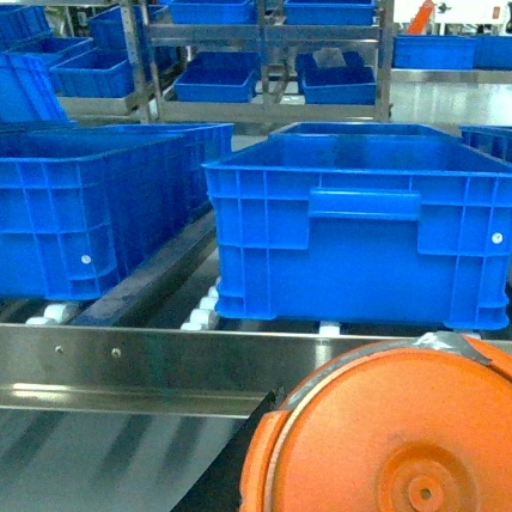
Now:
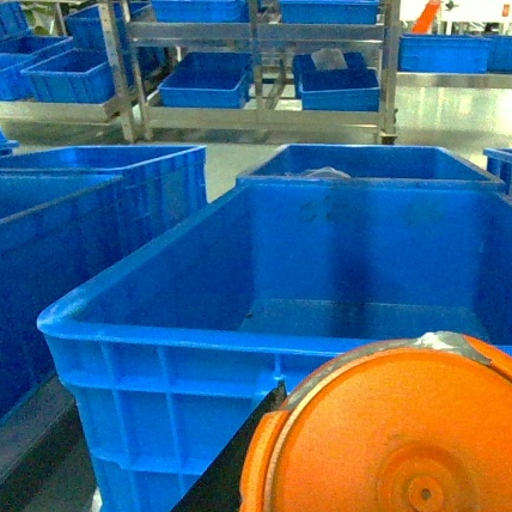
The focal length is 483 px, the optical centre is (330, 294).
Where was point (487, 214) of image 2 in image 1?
[449, 158]
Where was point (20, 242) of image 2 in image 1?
[139, 163]
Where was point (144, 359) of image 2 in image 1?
[254, 181]
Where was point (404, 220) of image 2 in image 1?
[390, 164]
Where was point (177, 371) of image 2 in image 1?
[270, 187]
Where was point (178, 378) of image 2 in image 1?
[270, 192]
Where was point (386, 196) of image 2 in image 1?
[377, 146]
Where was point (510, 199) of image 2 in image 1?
[463, 144]
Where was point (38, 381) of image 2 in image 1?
[146, 257]
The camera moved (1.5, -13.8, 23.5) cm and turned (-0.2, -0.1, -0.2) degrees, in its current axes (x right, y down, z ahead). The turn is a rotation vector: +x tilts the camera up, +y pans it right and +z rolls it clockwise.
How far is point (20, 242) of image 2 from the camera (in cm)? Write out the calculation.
In image 1: (139, 163)
Lens distortion: small
Corrected for the turn = (139, 163) rotated by (0.2, 0.1, 0.2) degrees = (140, 161)
Parallax in x = 140 - 20 = 120 px
Pixels from centre = 140 - 330 = -190 px
Depth = (focal length · move right - pixels from centre · move ahead) / parallax = (483 · 1.5 - (-190) · 23.5) / 120 = (724.5 - (-4465)) / 120 = 5189.5 / 120 = 43.2 cm
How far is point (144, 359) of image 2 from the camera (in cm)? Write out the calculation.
In image 1: (254, 181)
Lens distortion: small
Corrected for the turn = (254, 181) rotated by (0.2, 0.1, 0.2) degrees = (255, 179)
Parallax in y = 179 - 359 = -180 px
Pixels from centre = 179 - 294 = -115 px
Depth = (focal length · move down - pixels from centre · move ahead) / parallax = (483 · (-13.8) - (-115) · 23.5) / (-180) = (-6665.4 - (-2702.5)) / (-180) = -3962.9 / (-180) = 22.0 cm
